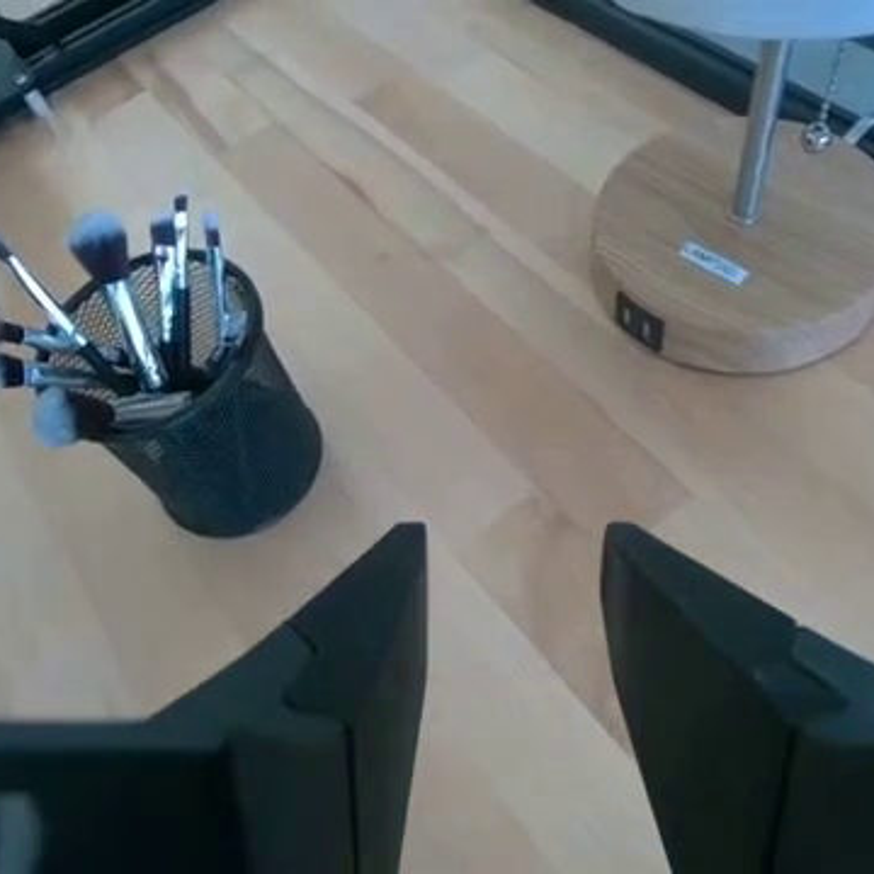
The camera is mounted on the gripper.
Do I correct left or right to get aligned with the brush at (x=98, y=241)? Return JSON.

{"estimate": "left"}

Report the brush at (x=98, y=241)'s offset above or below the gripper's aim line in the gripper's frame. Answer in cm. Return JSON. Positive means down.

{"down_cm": -2.2}

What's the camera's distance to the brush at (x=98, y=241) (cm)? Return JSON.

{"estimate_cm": 28.0}

